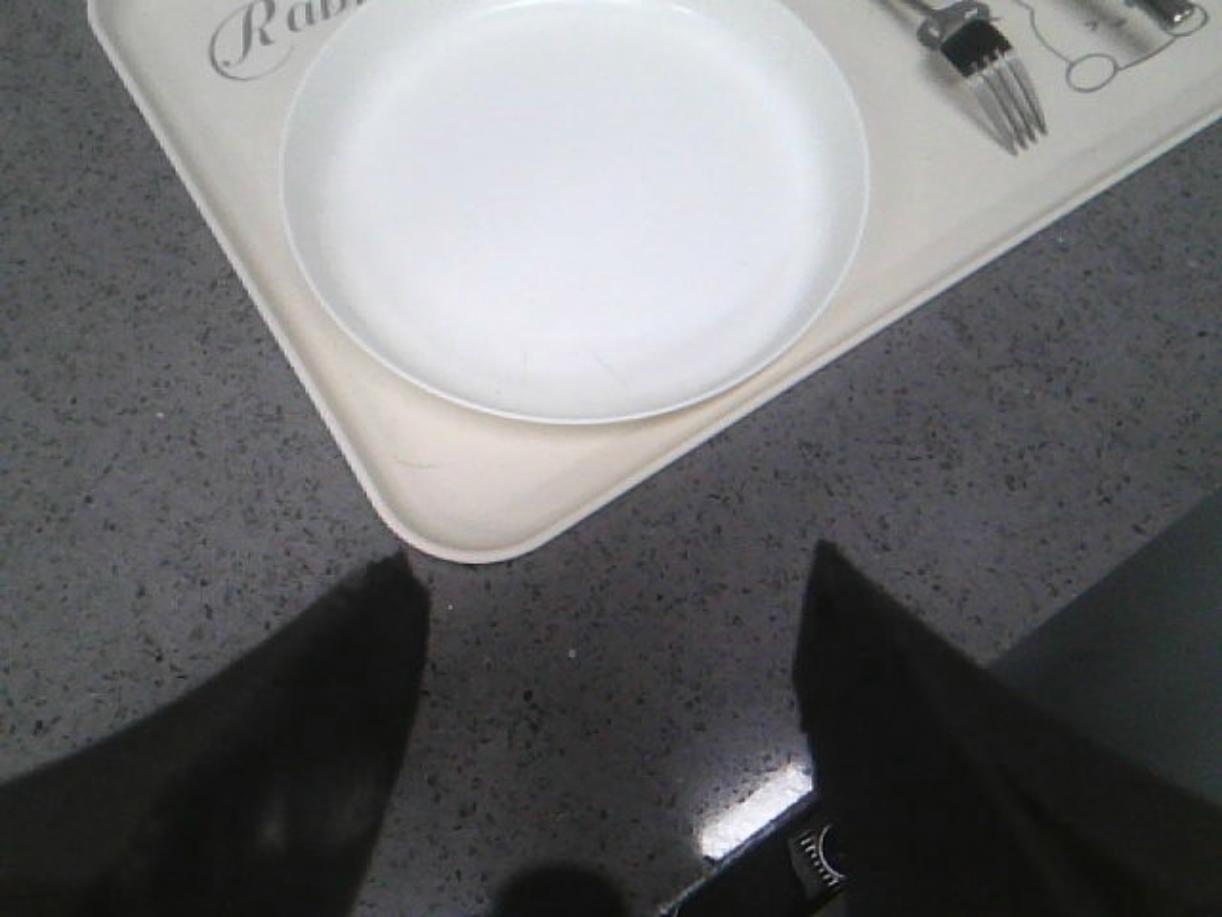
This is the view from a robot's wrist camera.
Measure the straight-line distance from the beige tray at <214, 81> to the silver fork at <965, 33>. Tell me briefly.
The distance is about 26.1 cm.

